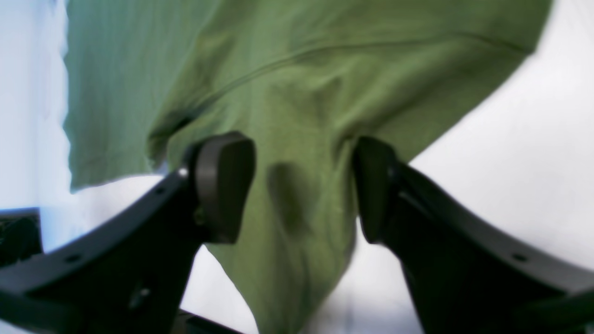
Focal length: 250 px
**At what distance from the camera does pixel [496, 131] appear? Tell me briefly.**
Pixel [496, 131] has a depth from the camera of 0.109 m.

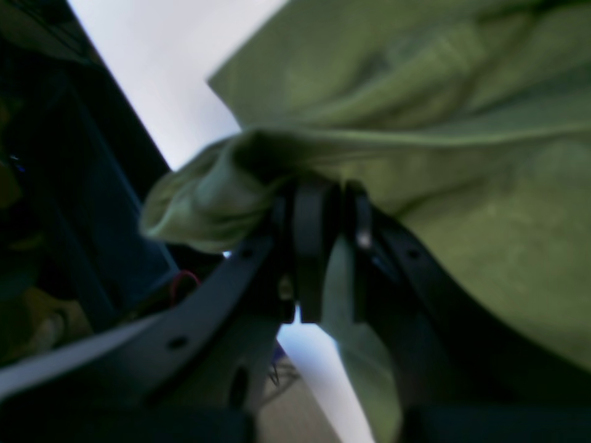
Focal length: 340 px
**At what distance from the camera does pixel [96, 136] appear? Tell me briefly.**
Pixel [96, 136] has a depth from the camera of 0.629 m.

